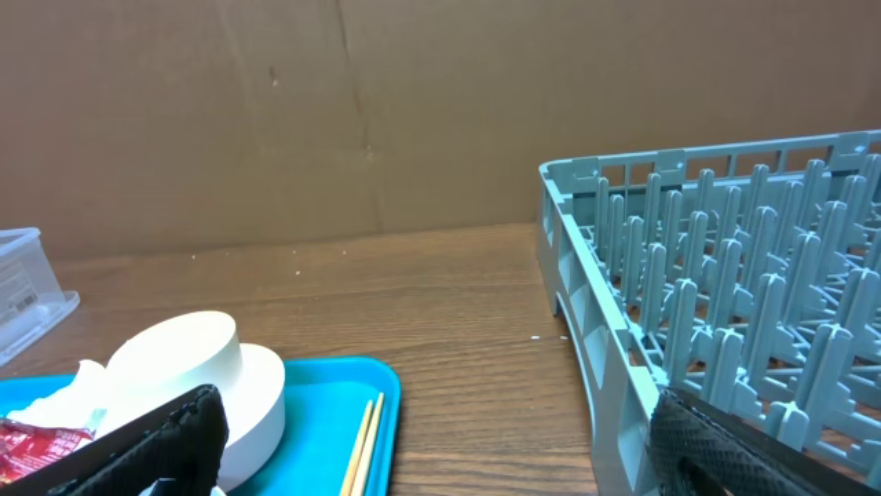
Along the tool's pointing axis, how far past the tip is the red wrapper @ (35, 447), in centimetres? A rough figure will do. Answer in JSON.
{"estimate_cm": 15}

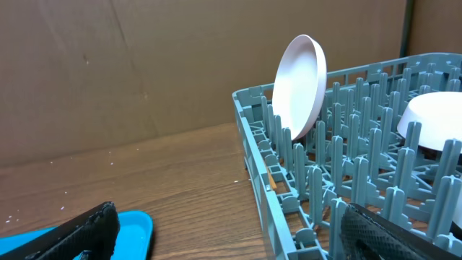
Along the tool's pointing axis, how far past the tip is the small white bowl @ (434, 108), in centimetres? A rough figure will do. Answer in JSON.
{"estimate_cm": 23}

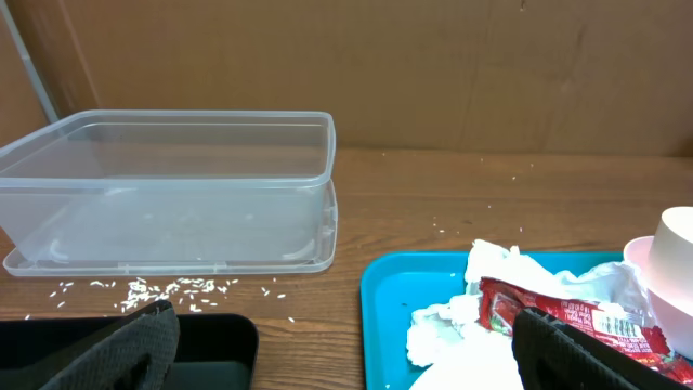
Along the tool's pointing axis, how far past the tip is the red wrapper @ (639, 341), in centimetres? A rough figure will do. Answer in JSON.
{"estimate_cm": 12}

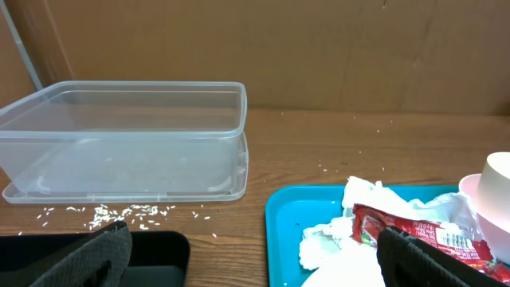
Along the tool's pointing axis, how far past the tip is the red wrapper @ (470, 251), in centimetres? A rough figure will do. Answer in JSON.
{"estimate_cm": 12}

